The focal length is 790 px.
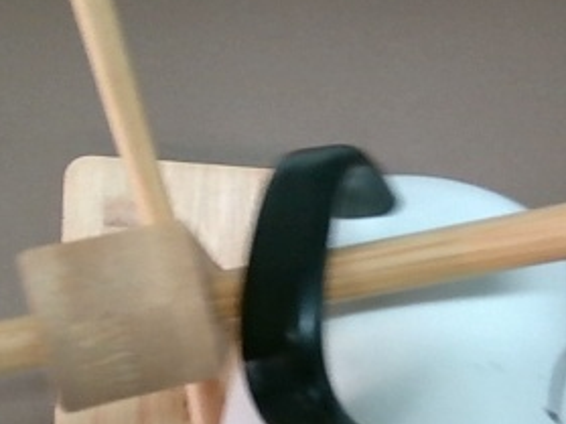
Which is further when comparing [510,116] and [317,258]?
[510,116]

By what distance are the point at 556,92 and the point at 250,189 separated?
0.197m

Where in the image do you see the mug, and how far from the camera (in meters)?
[429, 418], 0.150 meters

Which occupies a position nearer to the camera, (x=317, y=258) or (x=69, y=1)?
(x=317, y=258)

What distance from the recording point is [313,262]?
0.136 meters

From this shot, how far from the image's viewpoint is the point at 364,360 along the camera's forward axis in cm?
15.7

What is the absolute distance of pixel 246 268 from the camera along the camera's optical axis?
141 mm

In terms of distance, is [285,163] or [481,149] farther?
[481,149]

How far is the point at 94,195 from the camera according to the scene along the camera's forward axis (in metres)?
0.453

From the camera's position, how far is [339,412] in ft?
0.471

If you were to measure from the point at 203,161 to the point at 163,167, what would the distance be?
2.3cm

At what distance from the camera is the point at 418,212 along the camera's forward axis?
164mm

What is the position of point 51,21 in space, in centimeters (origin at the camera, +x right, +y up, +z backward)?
(-12.4, 10.2, -47.0)

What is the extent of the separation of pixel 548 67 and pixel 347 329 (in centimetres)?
37.1

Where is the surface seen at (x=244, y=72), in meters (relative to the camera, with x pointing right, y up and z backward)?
(-0.020, 0.078, -0.472)

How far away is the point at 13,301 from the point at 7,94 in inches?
4.44

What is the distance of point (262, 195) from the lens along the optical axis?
0.475 ft

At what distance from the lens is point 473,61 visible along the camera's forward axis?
0.479 meters
